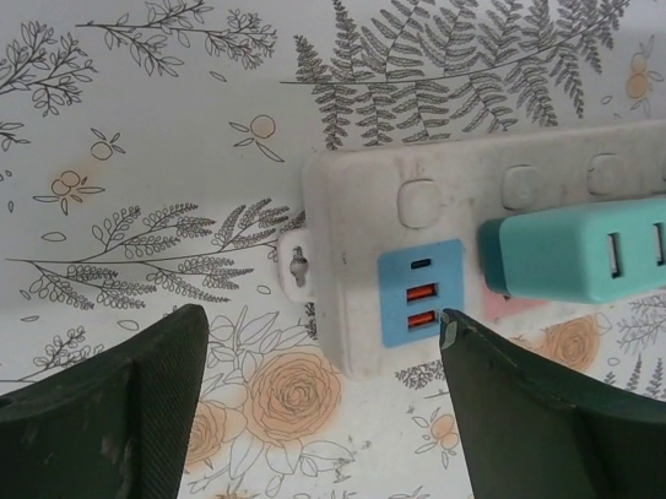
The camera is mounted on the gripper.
If the robot picked up the teal plug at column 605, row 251, which horizontal direction would it need to carry it to reach the white power strip?
Answer:
left
Suppose the gripper extends 1 centimetre forward. Do the fingertips end up short of the point level with the white power strip? Answer yes or no.
Answer:
Yes.
